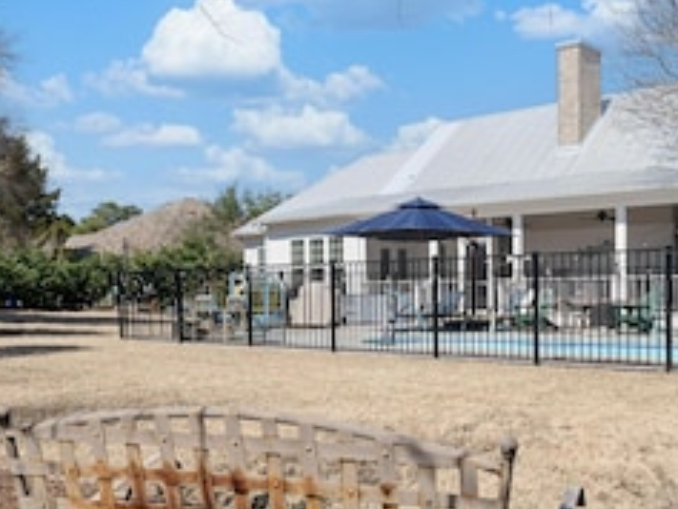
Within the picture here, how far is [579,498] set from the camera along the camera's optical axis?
111 inches

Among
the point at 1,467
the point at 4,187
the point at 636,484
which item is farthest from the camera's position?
the point at 4,187

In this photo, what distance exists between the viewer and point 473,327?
17.9 meters

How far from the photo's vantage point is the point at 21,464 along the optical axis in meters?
2.86

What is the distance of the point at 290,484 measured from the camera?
2.45 meters

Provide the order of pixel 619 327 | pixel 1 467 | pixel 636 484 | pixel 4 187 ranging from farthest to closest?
pixel 4 187 → pixel 619 327 → pixel 1 467 → pixel 636 484

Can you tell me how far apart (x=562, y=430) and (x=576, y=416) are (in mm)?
690

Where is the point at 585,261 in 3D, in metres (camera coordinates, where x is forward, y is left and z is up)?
(21.84, -5.76, -0.17)

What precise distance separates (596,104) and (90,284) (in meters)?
24.9

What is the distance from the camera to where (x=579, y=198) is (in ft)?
68.3

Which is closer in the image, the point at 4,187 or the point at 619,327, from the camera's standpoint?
the point at 619,327

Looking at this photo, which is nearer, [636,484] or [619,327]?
[636,484]

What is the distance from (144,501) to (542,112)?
84.1ft

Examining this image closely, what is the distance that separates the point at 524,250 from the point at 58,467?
2136cm

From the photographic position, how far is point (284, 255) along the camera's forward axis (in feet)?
95.3

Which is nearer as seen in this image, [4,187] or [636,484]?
[636,484]

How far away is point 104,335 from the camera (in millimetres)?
22710

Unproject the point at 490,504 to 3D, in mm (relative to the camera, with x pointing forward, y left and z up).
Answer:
(2228, -363, -594)

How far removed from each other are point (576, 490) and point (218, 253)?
39.7 meters

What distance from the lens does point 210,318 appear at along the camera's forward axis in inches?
840

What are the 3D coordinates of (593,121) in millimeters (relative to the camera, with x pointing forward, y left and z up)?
(24338, -6608, 3420)

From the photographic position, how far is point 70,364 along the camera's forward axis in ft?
48.2

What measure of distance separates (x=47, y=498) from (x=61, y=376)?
1049 cm
